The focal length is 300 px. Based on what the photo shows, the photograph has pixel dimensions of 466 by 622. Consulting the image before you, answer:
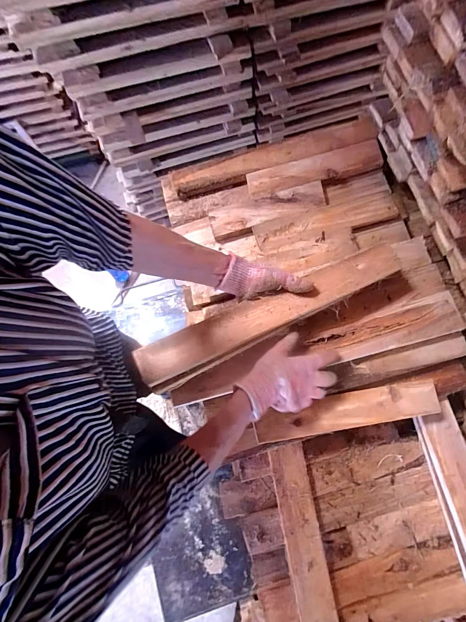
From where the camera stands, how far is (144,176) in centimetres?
123.1

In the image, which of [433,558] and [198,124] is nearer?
[433,558]

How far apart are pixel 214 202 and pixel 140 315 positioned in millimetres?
859

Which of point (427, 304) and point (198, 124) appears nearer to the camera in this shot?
point (427, 304)

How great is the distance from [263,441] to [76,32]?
1.00 m

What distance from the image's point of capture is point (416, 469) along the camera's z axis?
516 millimetres

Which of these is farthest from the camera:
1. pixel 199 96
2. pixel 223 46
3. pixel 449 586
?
pixel 199 96

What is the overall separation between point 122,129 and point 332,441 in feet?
3.56

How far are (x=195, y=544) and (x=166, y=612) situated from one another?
232 millimetres

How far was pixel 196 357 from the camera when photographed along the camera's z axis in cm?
49.2

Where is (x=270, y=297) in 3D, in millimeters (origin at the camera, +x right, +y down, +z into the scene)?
(70, -16, 520)

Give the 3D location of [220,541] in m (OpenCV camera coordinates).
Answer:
(-0.041, 0.892, 1.064)

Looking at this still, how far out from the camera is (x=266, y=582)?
504mm

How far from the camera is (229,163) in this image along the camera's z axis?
2.343 ft

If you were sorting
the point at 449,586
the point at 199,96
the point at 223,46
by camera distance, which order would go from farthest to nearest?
1. the point at 199,96
2. the point at 223,46
3. the point at 449,586

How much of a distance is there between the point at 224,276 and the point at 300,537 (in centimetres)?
47.4

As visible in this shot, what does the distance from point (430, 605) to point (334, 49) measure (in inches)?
55.58

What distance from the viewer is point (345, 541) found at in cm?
51.1

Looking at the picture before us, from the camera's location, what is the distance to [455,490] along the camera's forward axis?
460mm

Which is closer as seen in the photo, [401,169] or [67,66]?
[401,169]

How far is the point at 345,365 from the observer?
0.53 metres

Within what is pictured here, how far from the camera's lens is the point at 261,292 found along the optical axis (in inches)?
20.25

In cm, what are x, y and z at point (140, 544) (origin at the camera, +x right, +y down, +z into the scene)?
(-9.0, 23.6, 29.0)
